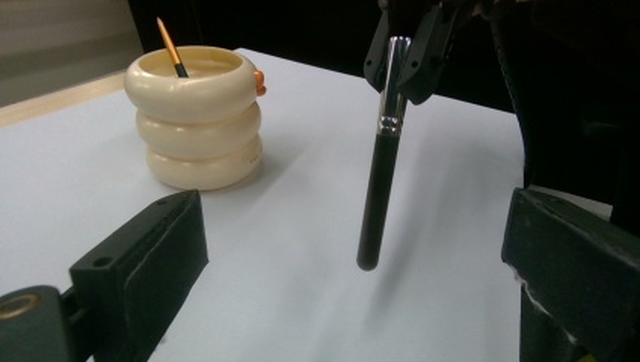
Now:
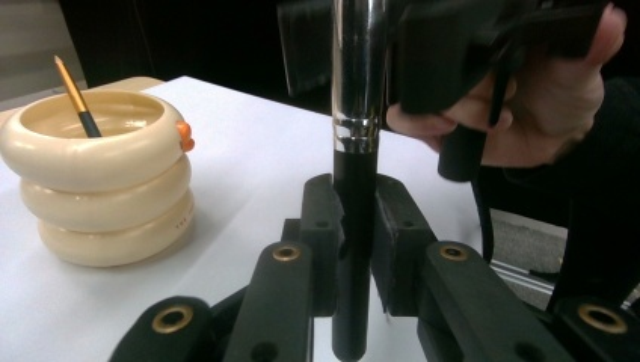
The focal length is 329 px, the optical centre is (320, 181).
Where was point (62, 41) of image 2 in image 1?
[128, 26]
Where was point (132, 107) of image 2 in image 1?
[212, 62]
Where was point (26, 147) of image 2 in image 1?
[143, 86]
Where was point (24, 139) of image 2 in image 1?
[142, 79]
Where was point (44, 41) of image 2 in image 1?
[115, 27]
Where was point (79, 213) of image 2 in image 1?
[179, 141]
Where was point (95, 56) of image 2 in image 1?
[158, 38]
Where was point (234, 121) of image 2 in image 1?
[290, 85]
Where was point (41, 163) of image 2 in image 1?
[155, 98]
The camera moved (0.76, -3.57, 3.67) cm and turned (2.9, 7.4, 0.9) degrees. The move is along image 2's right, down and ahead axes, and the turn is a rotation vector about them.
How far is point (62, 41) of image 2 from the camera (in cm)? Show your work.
In image 1: (128, 26)
Lens distortion: small
Corrected for the turn = (128, 26) rotated by (-2.9, -7.4, -0.9) degrees = (69, 37)
Parallax in x = 69 - 62 = 7 px, too small to triangulate
Estimated depth ≈ 140.4 cm
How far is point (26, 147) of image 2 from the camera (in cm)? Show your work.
In image 1: (143, 86)
Lens distortion: small
Corrected for the turn = (143, 86) rotated by (-2.9, -7.4, -0.9) degrees = (85, 100)
Parallax in x = 85 - 26 = 59 px
Pixels from centre = 85 - 320 = -235 px
Depth = (focal length · move right - pixels from centre · move ahead) / parallax = (329 · 0.76 - (-235) · 3.67) / 59 = (250.04 - (-862.45)) / 59 = 1112.49 / 59 = 18.9 cm
